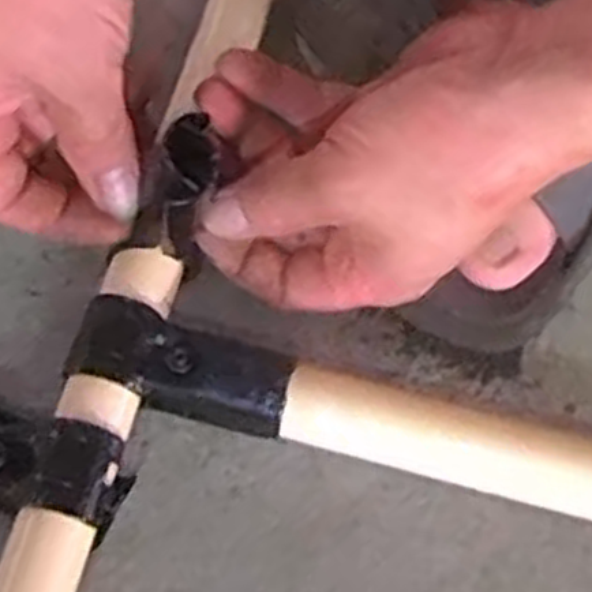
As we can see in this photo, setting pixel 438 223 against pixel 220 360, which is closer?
pixel 438 223

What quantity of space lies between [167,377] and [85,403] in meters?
0.030

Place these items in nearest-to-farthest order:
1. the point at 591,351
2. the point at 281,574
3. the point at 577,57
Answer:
the point at 577,57 → the point at 281,574 → the point at 591,351

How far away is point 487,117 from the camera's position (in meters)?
0.316

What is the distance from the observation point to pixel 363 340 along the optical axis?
419 millimetres

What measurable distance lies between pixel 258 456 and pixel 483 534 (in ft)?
0.283

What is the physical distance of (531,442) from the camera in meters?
0.376

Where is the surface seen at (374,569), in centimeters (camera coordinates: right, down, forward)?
(2.8, 9.8, 38.2)

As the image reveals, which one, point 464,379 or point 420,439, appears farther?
point 464,379

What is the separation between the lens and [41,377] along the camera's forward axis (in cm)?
40.9

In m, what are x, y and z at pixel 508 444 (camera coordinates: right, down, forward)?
(0.075, 0.052, 0.378)

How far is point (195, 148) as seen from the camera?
36.3 cm

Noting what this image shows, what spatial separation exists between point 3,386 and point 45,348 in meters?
0.022

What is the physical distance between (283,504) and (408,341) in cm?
8.2

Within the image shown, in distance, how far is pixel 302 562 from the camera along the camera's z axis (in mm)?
384

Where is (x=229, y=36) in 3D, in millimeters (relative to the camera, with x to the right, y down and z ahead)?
(-29, -112, 448)

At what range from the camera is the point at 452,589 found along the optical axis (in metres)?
0.381

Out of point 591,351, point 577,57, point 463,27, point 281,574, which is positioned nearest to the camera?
point 577,57

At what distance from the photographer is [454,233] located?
340mm

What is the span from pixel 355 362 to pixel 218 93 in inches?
4.65

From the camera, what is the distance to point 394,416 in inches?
14.80

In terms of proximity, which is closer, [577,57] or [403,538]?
[577,57]

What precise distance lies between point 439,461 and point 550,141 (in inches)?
4.82
